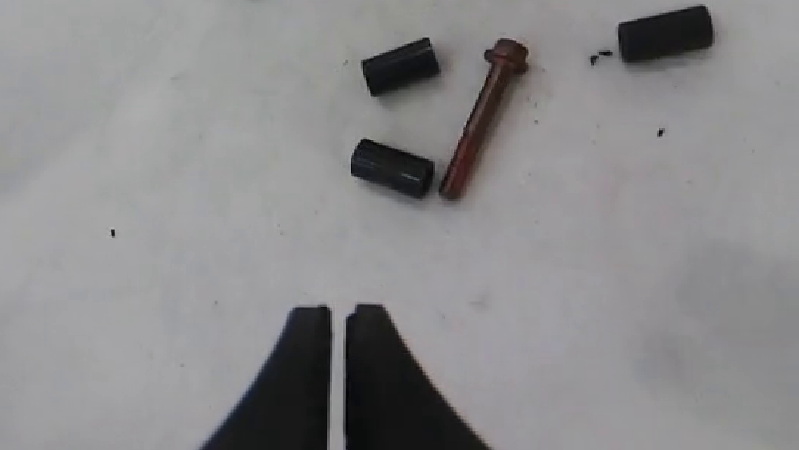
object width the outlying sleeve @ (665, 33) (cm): 1.8
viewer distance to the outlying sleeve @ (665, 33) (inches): 11.6
